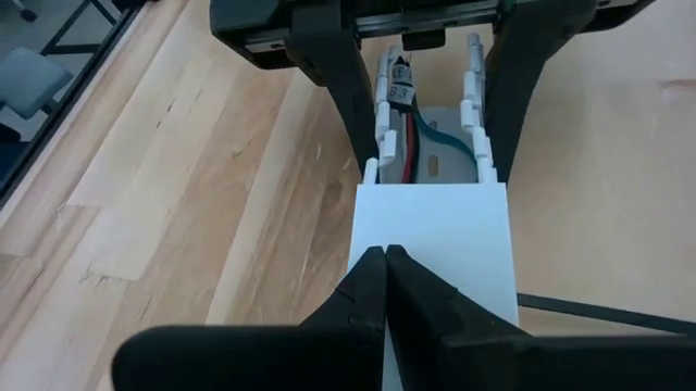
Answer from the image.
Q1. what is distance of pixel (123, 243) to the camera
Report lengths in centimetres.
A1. 19.0 cm

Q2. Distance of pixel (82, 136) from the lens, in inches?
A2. 9.6 in

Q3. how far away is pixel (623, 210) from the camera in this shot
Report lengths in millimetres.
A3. 138 mm

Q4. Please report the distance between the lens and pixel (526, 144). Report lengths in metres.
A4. 0.163 m

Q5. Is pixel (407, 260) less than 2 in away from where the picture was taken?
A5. No

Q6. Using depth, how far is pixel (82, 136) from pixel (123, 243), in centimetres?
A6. 10.6 cm

